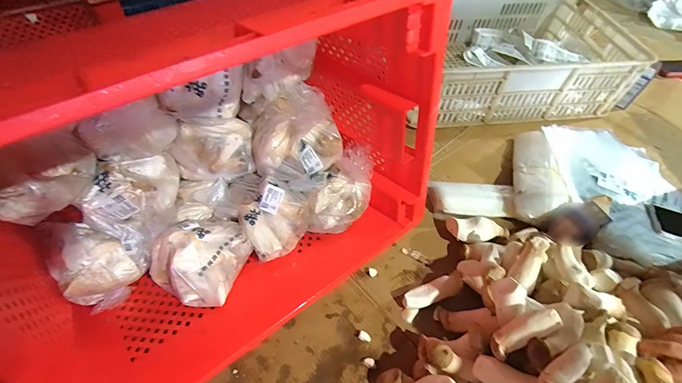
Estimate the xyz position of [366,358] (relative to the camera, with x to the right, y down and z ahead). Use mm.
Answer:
(39, 257, 519)

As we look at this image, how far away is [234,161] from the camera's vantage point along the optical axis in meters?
0.554

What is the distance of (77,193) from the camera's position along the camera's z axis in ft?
1.467

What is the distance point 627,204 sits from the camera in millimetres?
709

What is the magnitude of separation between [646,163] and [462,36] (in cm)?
59.8

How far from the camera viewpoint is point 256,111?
22.32 inches

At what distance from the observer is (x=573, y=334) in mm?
424

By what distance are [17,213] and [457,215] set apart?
26.81 inches

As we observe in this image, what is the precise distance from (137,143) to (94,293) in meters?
0.232

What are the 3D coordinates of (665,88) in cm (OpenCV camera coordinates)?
(97.3, -30.9, 101.2)

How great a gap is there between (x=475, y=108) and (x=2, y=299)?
88.3 cm

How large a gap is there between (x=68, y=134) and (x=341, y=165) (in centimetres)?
37.4

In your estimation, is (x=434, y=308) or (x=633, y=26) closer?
(x=434, y=308)

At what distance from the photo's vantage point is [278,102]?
21.53 inches

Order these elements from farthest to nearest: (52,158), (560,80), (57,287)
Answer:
1. (560,80)
2. (57,287)
3. (52,158)

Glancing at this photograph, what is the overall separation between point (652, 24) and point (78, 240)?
1.892 metres

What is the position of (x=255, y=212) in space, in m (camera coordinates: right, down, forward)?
(-0.143, 0.035, 0.564)

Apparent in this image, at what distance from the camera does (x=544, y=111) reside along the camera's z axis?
2.840ft

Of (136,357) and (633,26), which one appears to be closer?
(136,357)

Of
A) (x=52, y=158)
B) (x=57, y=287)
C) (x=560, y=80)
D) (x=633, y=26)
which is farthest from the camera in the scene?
(x=633, y=26)

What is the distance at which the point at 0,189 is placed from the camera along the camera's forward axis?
15.57 inches

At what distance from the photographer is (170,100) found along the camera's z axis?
0.459 metres

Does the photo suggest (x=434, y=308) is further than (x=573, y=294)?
Yes
